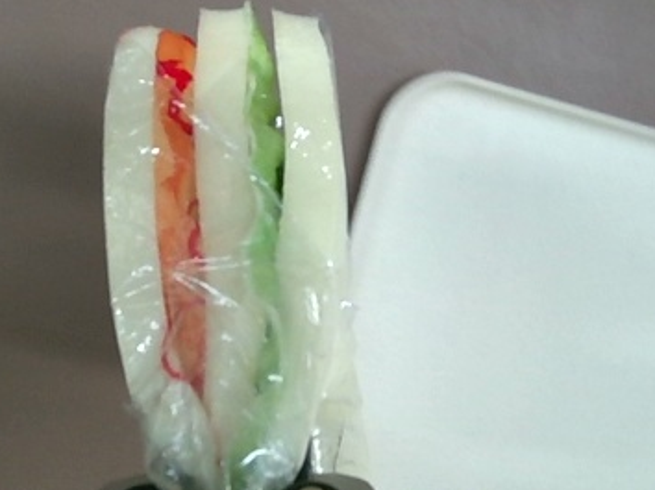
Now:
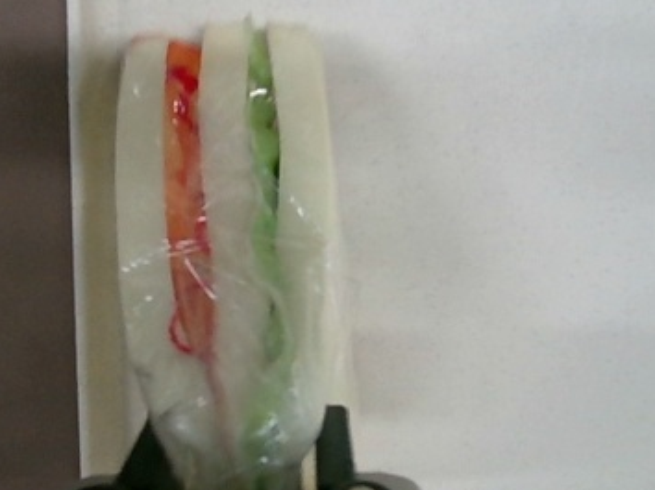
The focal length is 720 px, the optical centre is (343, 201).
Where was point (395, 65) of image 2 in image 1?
[528, 201]
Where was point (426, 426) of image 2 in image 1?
[501, 412]
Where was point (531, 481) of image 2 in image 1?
[555, 459]
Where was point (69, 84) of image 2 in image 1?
[357, 179]
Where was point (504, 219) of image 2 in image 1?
[569, 296]
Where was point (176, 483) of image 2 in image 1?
on the gripper
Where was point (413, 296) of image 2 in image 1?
[511, 331]
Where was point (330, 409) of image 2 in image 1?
on the gripper
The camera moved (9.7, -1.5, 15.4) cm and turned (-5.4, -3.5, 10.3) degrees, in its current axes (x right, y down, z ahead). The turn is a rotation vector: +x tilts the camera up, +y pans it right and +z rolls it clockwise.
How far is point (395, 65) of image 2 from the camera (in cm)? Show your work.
In image 1: (528, 201)
Lens distortion: small
Without the rotation = (528, 201) rotated by (5.4, 3.5, -10.3) degrees = (568, 95)
Parallax in x = 568 - 395 = 173 px
Pixels from centre = 568 - 343 = 225 px
Depth = (focal length * move right - pixels from centre * move ahead) / parallax = (720 * 9.7 - 225 * 15.4) / 173 = (6984 - 3465) / 173 = 3519 / 173 = 20.3 cm
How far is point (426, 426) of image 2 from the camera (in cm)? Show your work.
In image 1: (501, 412)
Lens distortion: small
Without the rotation = (501, 412) rotated by (5.4, 3.5, -10.3) degrees = (573, 308)
Parallax in x = 573 - 426 = 147 px
Pixels from centre = 573 - 343 = 230 px
Depth = (focal length * move right - pixels from centre * move ahead) / parallax = (720 * 9.7 - 230 * 15.4) / 147 = (6984 - 3542) / 147 = 3442 / 147 = 23.4 cm
